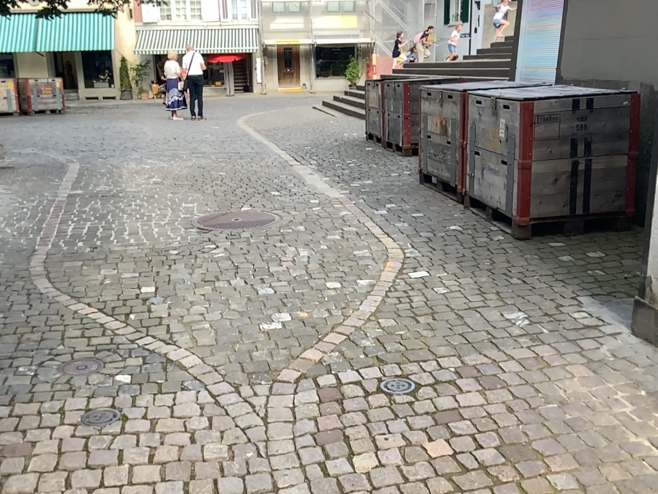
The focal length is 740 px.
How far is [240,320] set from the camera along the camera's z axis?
381cm

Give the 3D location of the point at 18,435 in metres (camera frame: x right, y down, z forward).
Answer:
(-1.13, 0.69, 2.65)

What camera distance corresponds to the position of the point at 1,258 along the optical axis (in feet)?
15.9

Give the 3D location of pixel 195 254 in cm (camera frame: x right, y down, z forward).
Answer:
(-89, 5, 490)

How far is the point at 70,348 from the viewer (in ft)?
11.2

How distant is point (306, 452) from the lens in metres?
2.59

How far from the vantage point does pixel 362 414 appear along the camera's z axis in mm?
2828

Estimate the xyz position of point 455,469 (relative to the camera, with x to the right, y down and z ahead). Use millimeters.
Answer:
(418, 737, 2440)

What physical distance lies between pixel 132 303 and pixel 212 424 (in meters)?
1.46

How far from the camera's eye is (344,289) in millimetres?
4252

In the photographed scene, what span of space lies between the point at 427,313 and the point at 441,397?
93 centimetres

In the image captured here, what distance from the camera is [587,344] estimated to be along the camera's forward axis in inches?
131

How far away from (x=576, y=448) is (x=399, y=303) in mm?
1592

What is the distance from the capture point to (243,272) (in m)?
4.56

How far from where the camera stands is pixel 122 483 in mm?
2380
